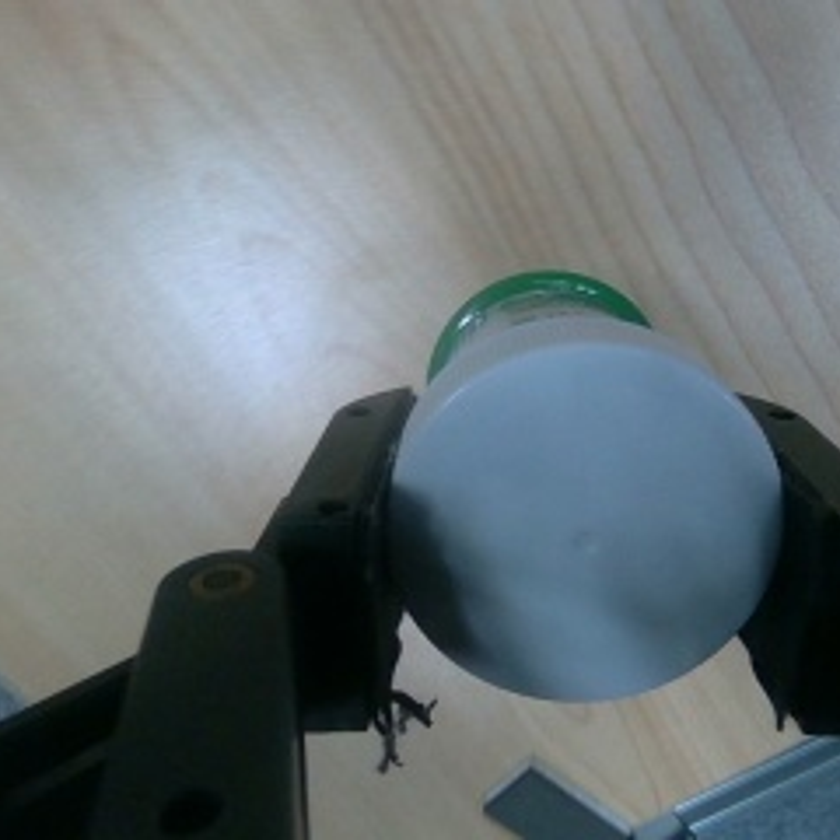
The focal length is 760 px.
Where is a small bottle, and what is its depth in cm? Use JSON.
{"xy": [586, 498], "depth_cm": 7.6}
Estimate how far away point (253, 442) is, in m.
0.183
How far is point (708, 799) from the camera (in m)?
0.225
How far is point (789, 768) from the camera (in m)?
0.222
